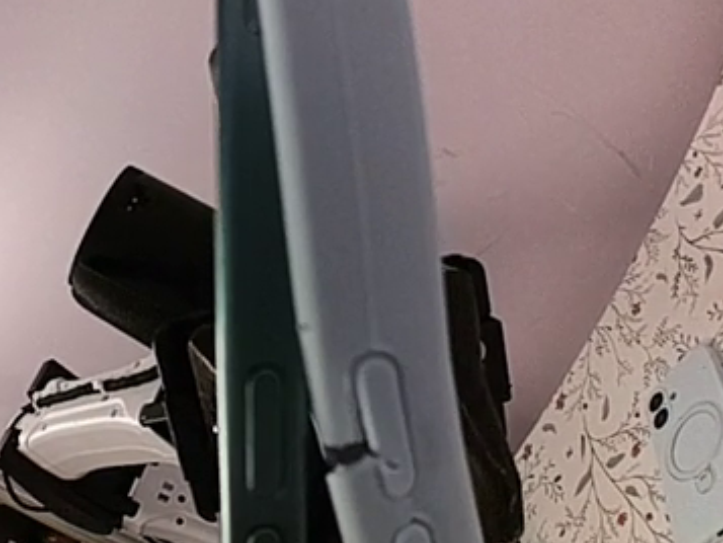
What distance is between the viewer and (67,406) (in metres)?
0.42

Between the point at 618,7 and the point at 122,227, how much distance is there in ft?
1.95

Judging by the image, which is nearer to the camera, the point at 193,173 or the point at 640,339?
the point at 640,339

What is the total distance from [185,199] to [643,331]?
45.7 centimetres

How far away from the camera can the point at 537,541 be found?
1.909 ft

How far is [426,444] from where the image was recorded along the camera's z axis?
57 mm

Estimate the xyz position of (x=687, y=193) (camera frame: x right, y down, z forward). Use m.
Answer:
(0.305, -0.069, 0.595)

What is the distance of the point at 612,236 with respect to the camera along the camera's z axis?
2.342 feet

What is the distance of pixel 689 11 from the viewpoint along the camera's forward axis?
65.0 centimetres

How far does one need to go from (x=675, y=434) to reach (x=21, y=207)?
65.9 cm

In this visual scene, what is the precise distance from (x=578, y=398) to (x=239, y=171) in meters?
0.63

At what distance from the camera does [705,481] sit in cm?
40.5

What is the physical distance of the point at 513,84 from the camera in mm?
667

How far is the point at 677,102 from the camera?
2.220 ft

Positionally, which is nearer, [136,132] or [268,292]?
[268,292]

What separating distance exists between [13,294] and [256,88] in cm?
75.3

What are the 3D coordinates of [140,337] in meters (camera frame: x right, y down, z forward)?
(-0.094, 0.028, 0.283)

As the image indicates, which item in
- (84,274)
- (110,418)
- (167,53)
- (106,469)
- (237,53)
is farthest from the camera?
(167,53)

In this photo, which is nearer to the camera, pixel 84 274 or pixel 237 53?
pixel 237 53

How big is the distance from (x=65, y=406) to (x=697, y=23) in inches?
27.58

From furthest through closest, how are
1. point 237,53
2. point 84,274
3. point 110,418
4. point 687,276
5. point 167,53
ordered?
point 167,53, point 687,276, point 110,418, point 84,274, point 237,53

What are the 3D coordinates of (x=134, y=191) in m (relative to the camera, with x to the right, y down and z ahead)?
(-0.087, -0.031, 0.254)

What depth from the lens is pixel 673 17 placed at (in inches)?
25.67
